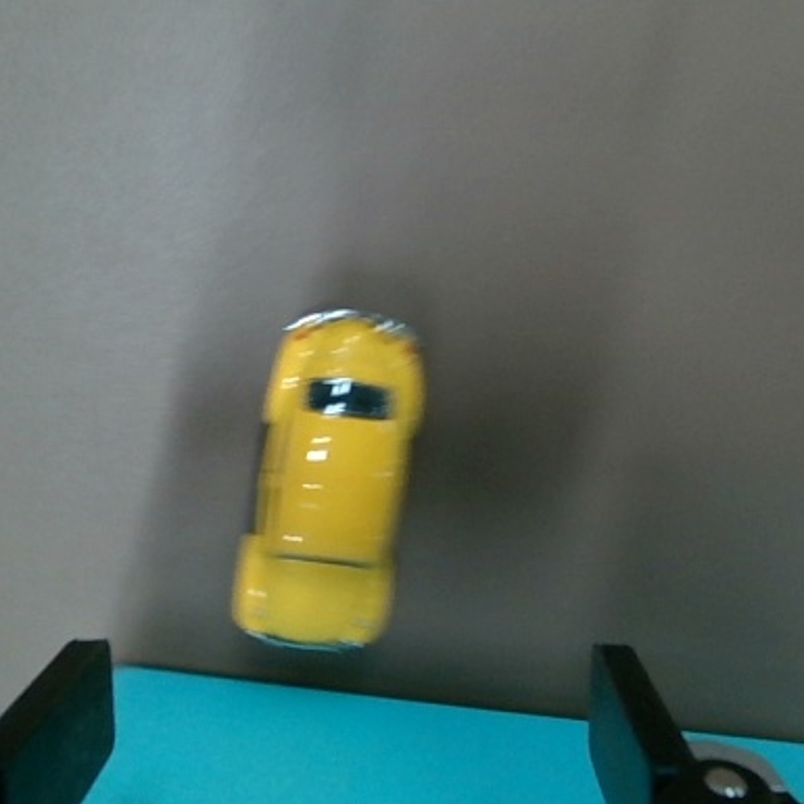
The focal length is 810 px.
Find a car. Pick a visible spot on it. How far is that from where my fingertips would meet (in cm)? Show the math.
Where the fingertips would meet: pixel (354, 659), depth ~ 16.4 cm
Car: pixel (328, 481), depth ~ 22.8 cm
Forward = object depth - fingertip depth = 22.8 - 16.4 = 6.4 cm
Right of the fingertips ~ -1.1 cm
Down from the fingertips ~ -2.6 cm
Total distance = sqrt(forward**2 + right**2 + down**2) = sqrt(6.4**2 + (-1.1)**2 + (-2.6)**2) = 7.0 cm
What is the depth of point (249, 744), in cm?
23.0
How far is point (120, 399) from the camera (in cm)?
25.4
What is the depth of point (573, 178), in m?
0.262
